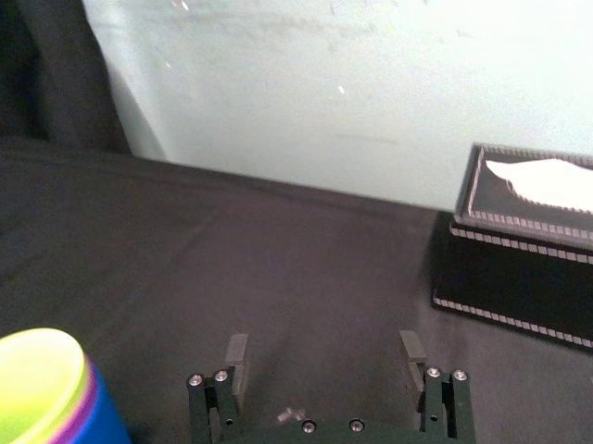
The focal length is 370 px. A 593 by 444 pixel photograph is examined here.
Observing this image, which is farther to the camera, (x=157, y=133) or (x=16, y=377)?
(x=157, y=133)

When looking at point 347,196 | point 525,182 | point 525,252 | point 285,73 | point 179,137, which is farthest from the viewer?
point 179,137

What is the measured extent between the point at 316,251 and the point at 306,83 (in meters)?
0.421

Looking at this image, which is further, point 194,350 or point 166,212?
point 166,212

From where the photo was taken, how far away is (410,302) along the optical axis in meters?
0.315

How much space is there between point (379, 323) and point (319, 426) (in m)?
0.189

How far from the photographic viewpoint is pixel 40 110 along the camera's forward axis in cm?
71.9

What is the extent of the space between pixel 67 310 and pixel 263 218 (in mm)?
215

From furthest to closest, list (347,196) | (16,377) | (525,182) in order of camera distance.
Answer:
1. (347,196)
2. (525,182)
3. (16,377)

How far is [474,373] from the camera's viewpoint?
0.260 metres

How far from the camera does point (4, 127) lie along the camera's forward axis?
69.6cm

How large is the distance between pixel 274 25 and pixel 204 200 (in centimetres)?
37.4

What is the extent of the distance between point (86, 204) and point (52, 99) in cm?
38.4

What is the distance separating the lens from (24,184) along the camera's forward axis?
539 mm

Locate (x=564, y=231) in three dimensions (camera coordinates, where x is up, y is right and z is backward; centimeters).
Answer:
(-0.2, 16.9, -23.0)

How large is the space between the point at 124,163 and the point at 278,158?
0.332m

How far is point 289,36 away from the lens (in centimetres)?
64.0

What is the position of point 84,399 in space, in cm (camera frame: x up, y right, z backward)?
(-8.0, -10.0, -16.8)

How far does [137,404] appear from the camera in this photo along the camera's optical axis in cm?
25.9

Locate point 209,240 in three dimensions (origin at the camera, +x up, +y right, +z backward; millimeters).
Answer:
(-14, -99, -402)

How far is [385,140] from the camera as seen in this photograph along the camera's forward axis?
674 mm

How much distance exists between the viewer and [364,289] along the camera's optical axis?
13.01 inches
